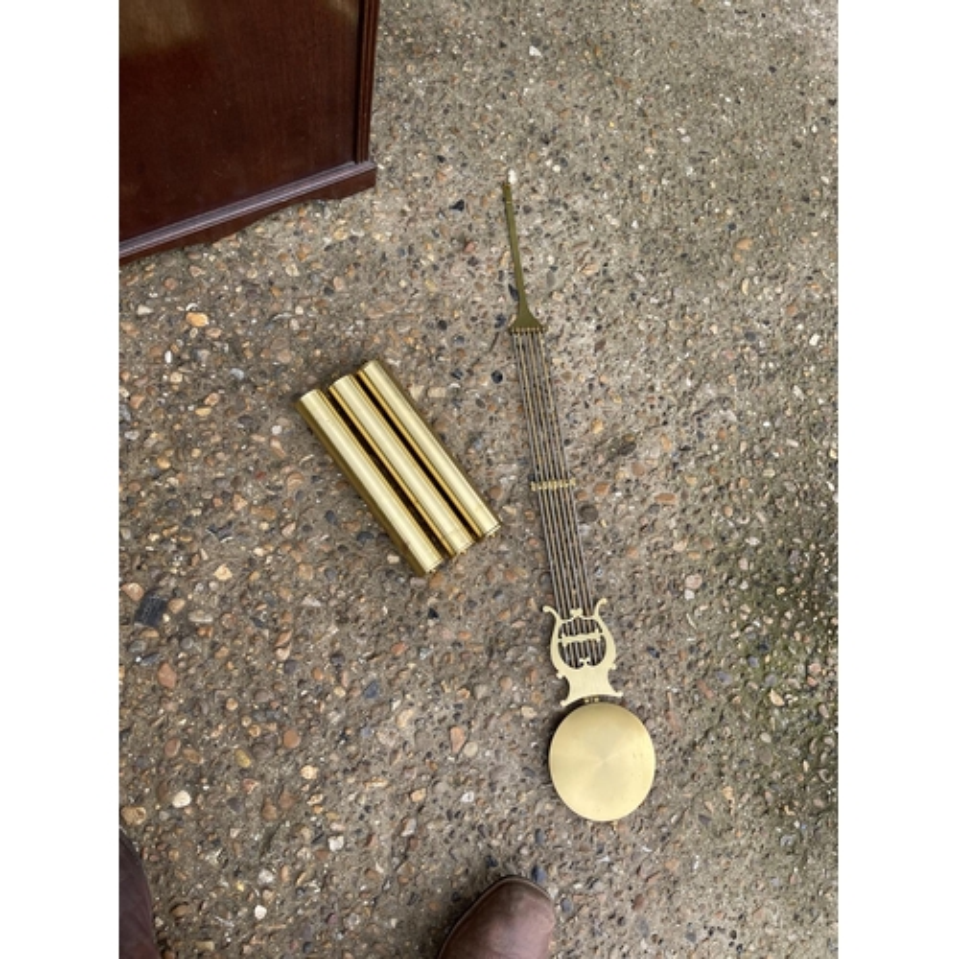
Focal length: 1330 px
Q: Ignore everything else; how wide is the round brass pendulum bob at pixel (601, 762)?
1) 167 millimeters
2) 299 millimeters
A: 1
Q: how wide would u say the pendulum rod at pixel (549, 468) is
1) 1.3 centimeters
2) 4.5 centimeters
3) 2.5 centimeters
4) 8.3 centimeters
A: 2
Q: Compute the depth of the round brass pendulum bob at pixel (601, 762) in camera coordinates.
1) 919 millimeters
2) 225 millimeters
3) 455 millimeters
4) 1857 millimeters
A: 4
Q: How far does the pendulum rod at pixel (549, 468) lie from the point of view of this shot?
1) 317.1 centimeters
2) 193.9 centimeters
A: 2
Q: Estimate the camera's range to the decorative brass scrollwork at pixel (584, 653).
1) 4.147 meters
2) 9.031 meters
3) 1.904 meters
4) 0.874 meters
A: 3
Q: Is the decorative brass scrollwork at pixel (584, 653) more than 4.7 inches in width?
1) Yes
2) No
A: 2
